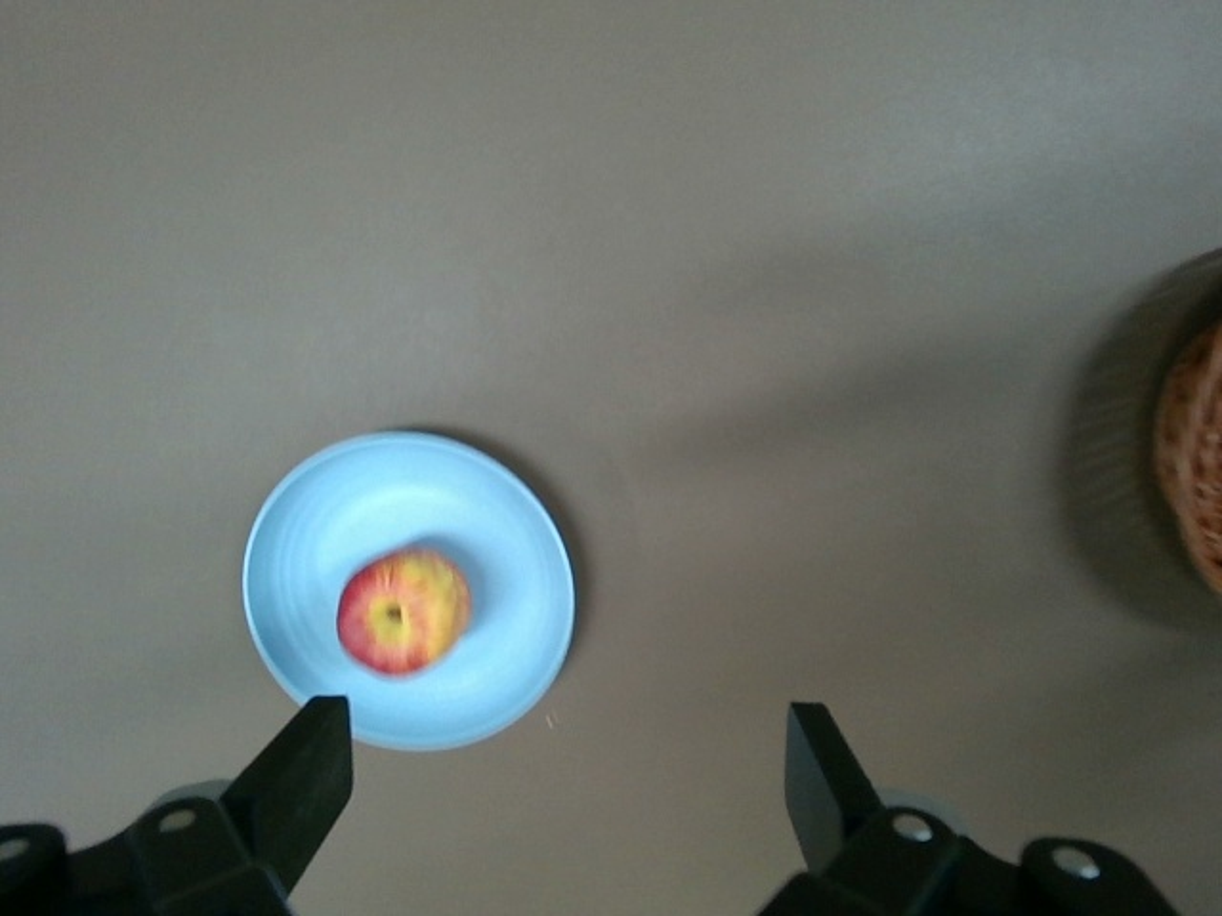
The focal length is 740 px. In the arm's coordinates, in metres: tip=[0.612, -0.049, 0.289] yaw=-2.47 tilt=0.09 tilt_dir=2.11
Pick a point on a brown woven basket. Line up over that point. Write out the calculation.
Brown woven basket: pixel (1190, 401)
Going straight down, the gripper lands at: (605, 486)
Error right in the picture ~ 0.308 m
Error up in the picture ~ 0.050 m
Picture right, in the arm's axes = (cos(yaw), sin(yaw)) = (cos(-2.47), sin(-2.47)) = (-0.783, -0.622)
Picture up, in the arm's axes = (-sin(yaw), cos(yaw)) = (0.622, -0.783)
Move = error right * picture right + error up * picture up = 0.308 * (-0.783, -0.622) + 0.050 * (0.622, -0.783) = (-0.210, -0.231) m
Target = tip + move = (0.612, -0.049) + (-0.210, -0.231) = (0.402, -0.280) m
Distance to move = sqrt((-0.210)**2 + (-0.231)**2) = 0.312 m
Lined up to begin with (within 0.02 m)? 0.312 >= 0.02, so no
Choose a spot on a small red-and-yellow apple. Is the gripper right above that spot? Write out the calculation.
Small red-and-yellow apple: pixel (405, 609)
Going straight down, the gripper lands at: (605, 486)
Error right in the picture ~ -0.109 m
Error up in the picture ~ -0.054 m
Picture right, in the arm's axes = (cos(yaw), sin(yaw)) = (cos(-2.47), sin(-2.47)) = (-0.783, -0.622)
Picture up, in the arm's axes = (-sin(yaw), cos(yaw)) = (0.622, -0.783)
Move = error right * picture right + error up * picture up = -0.109 * (-0.783, -0.622) + (-0.054) * (0.622, -0.783) = (0.052, 0.110) m
Target = tip + move = (0.612, -0.049) + (0.052, 0.110) = (0.664, 0.061) m
Distance to move = sqrt(0.052**2 + 0.110**2) = 0.122 m
Lined up (within 0.02 m)? 0.122 >= 0.02, so no
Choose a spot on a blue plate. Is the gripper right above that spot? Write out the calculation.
Blue plate: pixel (379, 495)
Going straight down, the gripper lands at: (605, 486)
Error right in the picture ~ -0.136 m
Error up in the picture ~ -0.001 m
Picture right, in the arm's axes = (cos(yaw), sin(yaw)) = (cos(-2.47), sin(-2.47)) = (-0.783, -0.622)
Picture up, in the arm's axes = (-sin(yaw), cos(yaw)) = (0.622, -0.783)
Move = error right * picture right + error up * picture up = -0.136 * (-0.783, -0.622) + (-0.001) * (0.622, -0.783) = (0.106, 0.085) m
Target = tip + move = (0.612, -0.049) + (0.106, 0.085) = (0.718, 0.036) m
Distance to move = sqrt(0.106**2 + 0.085**2) = 0.136 m
Lined up (within 0.02 m)? 0.136 >= 0.02, so no
